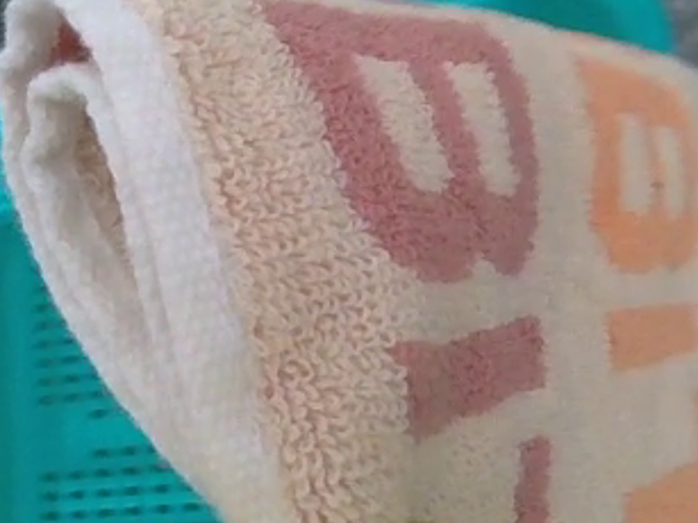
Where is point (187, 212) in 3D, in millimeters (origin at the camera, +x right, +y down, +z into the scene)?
(-14, -4, 76)

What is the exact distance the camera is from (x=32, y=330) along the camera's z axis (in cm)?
43.8

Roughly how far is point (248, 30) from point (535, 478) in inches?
2.60

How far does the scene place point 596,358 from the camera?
131 mm

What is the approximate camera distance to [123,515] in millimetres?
409

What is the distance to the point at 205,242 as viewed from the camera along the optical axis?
76mm

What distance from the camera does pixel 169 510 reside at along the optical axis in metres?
0.40

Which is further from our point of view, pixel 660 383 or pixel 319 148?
pixel 660 383

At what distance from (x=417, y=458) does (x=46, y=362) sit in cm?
37.6

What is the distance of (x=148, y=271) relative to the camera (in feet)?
0.26

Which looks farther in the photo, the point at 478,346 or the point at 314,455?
the point at 478,346

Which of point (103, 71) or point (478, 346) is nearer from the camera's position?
point (103, 71)

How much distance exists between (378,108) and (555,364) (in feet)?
0.15

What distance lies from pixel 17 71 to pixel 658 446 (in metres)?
0.11

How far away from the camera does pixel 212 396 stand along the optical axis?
7.6cm

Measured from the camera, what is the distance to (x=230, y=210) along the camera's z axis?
0.254 feet

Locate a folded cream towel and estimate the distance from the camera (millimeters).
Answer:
(535, 274), 117 millimeters

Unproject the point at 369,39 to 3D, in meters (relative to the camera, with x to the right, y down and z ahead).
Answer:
(0.002, -0.024, 0.096)
